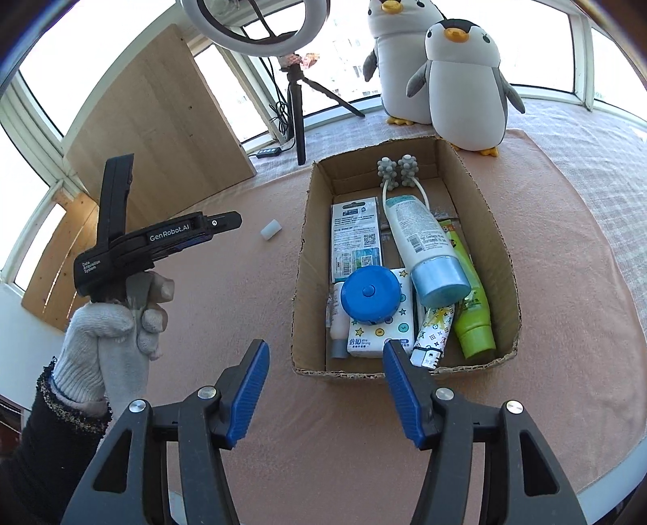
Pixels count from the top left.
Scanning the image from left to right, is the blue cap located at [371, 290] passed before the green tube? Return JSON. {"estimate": "yes"}
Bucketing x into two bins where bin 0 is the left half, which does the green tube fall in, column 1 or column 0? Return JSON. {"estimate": "column 1"}
